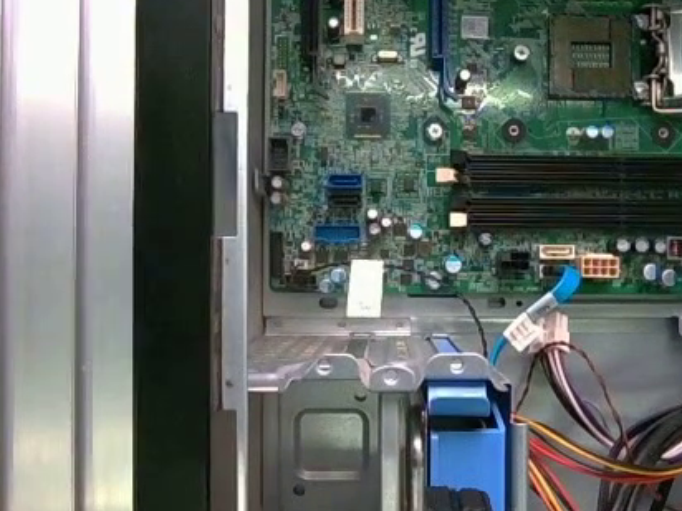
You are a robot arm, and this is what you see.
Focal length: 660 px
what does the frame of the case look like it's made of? it looks like it's made of bare grey metal.
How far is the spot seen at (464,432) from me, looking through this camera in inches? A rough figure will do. 7
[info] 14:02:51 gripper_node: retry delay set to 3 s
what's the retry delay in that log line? 3 s
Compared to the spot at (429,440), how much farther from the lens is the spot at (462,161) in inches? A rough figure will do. 5
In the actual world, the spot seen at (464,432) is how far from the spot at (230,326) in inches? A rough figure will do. 3
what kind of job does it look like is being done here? working on a desktop computer
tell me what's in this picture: it's a look down into an open computer case, with a green circuit board at the top, a metal frame with a blue plastic part below it, and bundles of coloured wires at the lower right.
